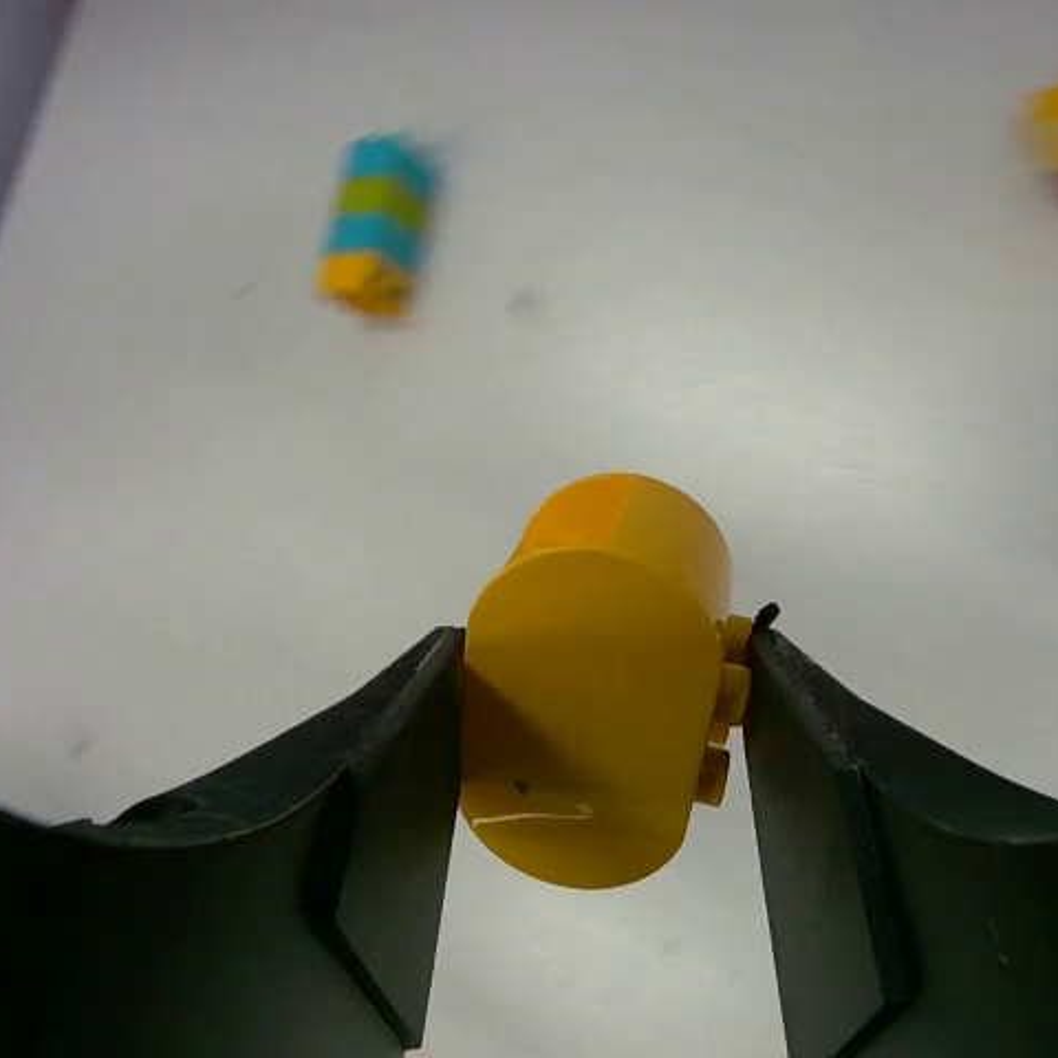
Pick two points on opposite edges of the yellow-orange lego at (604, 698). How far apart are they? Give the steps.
True size ≈ 6.8 cm
Edge pixels: (598, 890), (613, 473)
Size in the image = √((613 − 598)² + (890 − 473)²) = 417 px
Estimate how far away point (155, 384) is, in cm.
51.9
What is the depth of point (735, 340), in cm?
34.6
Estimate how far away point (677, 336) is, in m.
0.359
